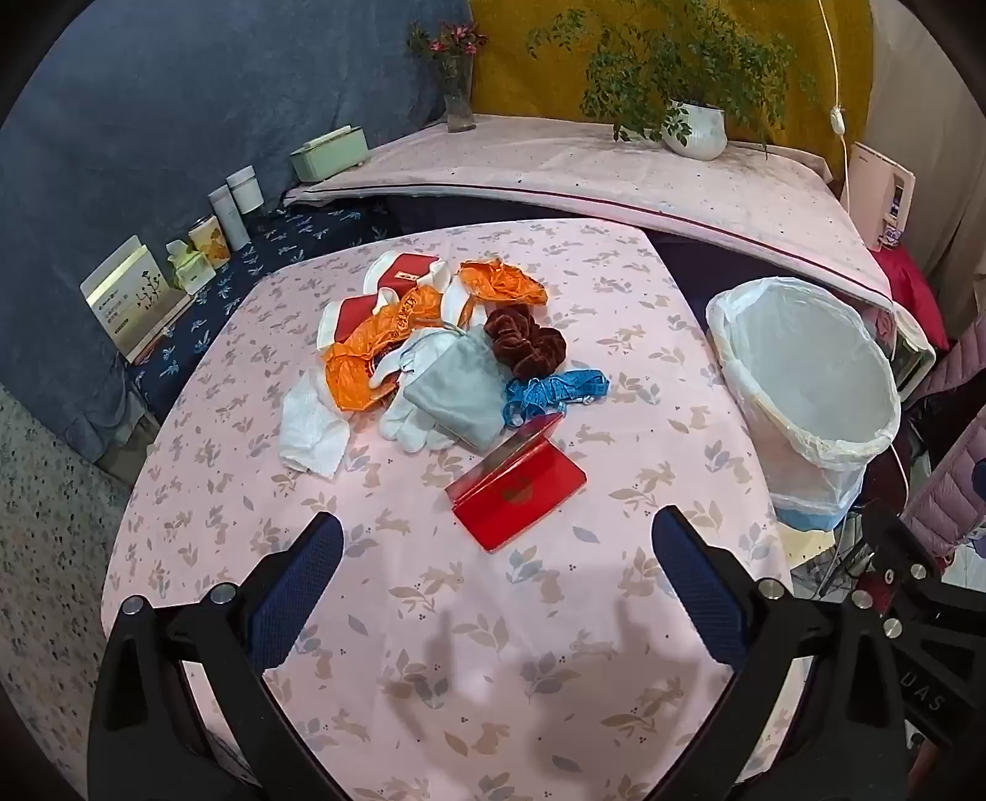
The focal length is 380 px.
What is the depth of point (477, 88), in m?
1.00
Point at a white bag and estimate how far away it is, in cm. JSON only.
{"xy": [809, 379], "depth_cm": 39.1}
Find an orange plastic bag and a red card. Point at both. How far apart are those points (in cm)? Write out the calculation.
Orange plastic bag: at (491, 279), depth: about 33.8 cm
Red card: at (525, 477), depth: about 26.9 cm
Gap across the image: about 16.9 cm
Depth gap = 33.8 - 26.9 = 6.9 cm
Total distance = sqrt(gap across the image^2 + depth gap^2) = sqrt(16.9^2 + 6.9^2) = 18.3 cm
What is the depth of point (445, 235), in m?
0.54
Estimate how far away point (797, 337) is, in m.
0.38
